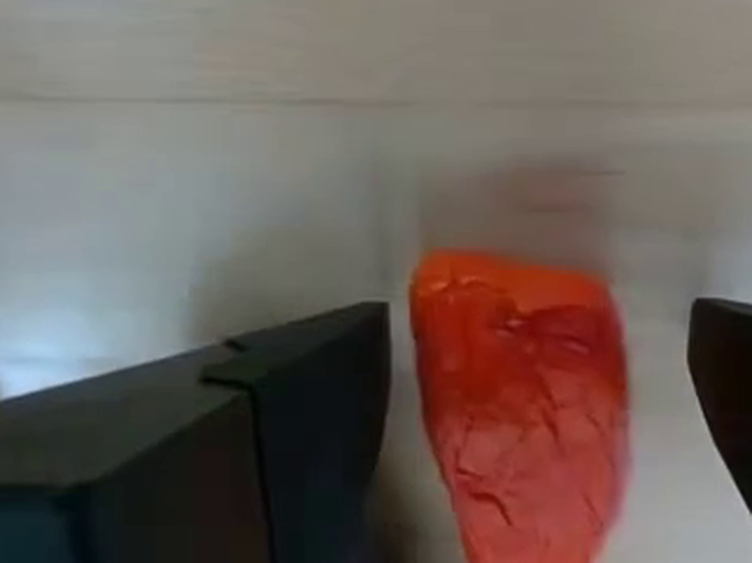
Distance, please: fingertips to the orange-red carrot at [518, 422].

12 mm

